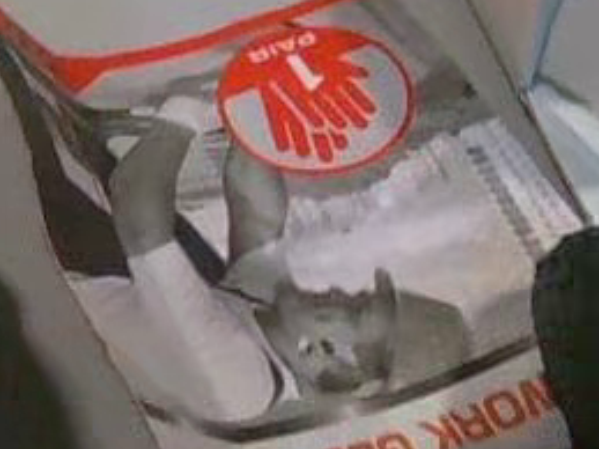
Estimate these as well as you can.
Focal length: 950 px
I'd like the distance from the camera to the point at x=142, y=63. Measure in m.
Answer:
0.129 m
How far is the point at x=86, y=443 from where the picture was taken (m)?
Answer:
0.101 m
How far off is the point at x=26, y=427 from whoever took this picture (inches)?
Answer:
4.0 in
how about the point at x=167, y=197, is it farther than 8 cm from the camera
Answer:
yep
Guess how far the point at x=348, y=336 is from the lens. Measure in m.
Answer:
0.104 m
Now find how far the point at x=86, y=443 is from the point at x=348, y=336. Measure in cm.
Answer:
3.1 cm
